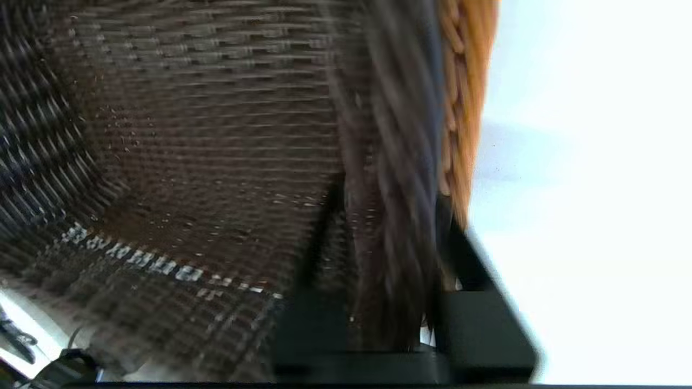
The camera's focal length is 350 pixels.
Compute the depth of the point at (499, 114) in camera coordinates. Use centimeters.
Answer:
22.5 cm
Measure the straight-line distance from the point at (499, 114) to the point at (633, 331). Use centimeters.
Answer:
19.5 cm
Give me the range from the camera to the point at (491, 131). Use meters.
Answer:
0.232 m
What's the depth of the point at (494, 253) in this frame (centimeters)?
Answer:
27.2 cm
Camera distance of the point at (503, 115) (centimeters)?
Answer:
22.4 cm
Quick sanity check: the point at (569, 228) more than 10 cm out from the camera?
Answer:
yes
